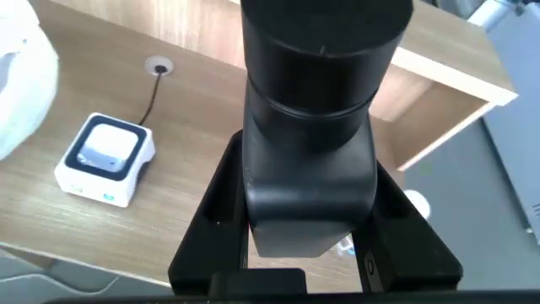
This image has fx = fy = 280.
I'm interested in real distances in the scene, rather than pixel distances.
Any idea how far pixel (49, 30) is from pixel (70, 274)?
A string stretched from pixel (49, 30) to pixel (70, 274) would measure 0.798 meters.

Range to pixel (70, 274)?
The camera sees pixel (70, 274) at a depth of 0.928 meters.

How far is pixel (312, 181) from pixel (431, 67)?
The distance from pixel (312, 181) to pixel (431, 67) is 0.451 meters.

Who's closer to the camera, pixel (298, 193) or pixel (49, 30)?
Comparing pixel (298, 193) with pixel (49, 30), the nearer to the camera is pixel (298, 193).

